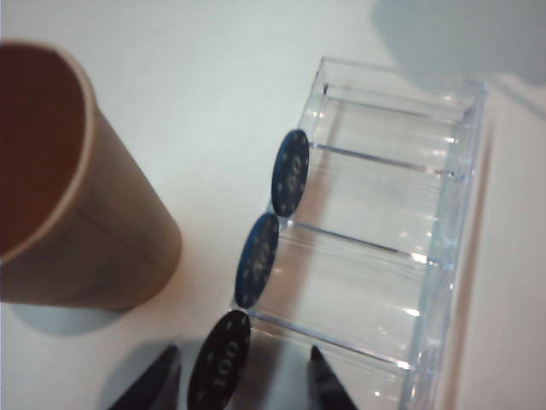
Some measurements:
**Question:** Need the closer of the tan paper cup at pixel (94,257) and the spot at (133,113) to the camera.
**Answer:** the tan paper cup at pixel (94,257)

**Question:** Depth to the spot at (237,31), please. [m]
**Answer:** 0.233 meters

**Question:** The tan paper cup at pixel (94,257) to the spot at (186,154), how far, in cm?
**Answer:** 9.9 centimeters

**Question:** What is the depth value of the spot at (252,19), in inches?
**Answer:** 9.3 inches

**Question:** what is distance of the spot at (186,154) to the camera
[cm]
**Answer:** 20.1 centimeters

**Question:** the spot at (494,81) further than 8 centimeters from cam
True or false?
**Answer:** true

